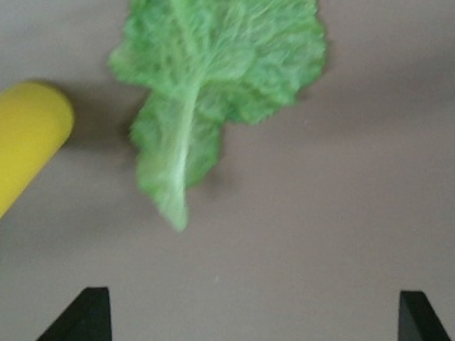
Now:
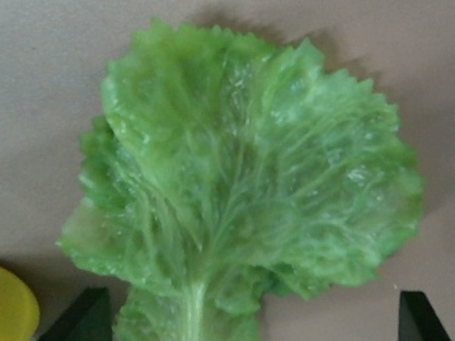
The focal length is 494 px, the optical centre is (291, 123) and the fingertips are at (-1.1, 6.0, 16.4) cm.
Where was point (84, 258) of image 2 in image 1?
[122, 74]
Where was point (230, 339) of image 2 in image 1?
[204, 141]
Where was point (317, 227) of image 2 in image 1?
[265, 64]
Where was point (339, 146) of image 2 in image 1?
[283, 18]
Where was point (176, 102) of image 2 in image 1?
out of view
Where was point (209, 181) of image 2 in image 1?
[208, 27]
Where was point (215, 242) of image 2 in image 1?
[207, 65]
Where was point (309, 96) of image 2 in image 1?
out of view
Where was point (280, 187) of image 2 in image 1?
[247, 37]
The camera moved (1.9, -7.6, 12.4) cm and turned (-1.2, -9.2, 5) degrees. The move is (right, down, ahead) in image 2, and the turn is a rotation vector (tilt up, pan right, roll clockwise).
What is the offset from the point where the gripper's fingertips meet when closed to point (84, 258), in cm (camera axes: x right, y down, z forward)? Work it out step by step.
Same point in image 1: (122, 74)
Lens distortion: small
Without the rotation = (122, 74) rotated by (1.2, 9.2, -5) degrees = (202, 77)
Disparity in y = 77 - 258 = -181 px
Pixels from centre = 77 - 123 = -46 px
Depth = (focal length × move down - pixels from centre × move ahead) / disparity = (494 × (-7.6) - (-46) × 12.4) / (-181) = (-3754.4 - (-570.4)) / (-181) = -3184 / (-181) = 17.6 cm
Right of the camera ≈ -7.5 cm
Down from the camera ≈ 4.9 cm
From the fingertips = (right, down, depth) - fingertips = (-7.5, 4.9, 17.6) - (-1.1, 6.0, 16.4) = (-6.4, -1.1, 1.2) cm
Would closing now pinch that exact spot? no
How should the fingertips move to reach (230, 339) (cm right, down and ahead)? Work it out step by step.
Same point in image 1: (204, 141)
Lens distortion: small
Without the rotation = (204, 141) rotated by (1.2, 9.2, -5) degrees = (286, 134)
Disparity in y = 134 - 339 = -205 px
Pixels from centre = 134 - 123 = 11 px
Depth = (focal length × move down - pixels from centre × move ahead) / disparity = (494 × (-7.6) - 11 × 12.4) / (-205) = (-3754.4 - 136.4) / (-205) = -3890.8 / (-205) = 19.0 cm
Right of the camera = (x - centre x) × depth / focal length = (230 - 291) × 19.0 / 494 = -2.3 cm
Down from the camera = (y - centre y) × depth / focal length = (339 - 123) × 19.0 / 494 = 8.3 cm
From the fingertips = (right, down, depth) - fingertips = (-2.3, 8.3, 19.0) - (-1.1, 6.0, 16.4) = (-1.2, 2.3, 2.6) cm
Would closing now pinch that exact spot? no
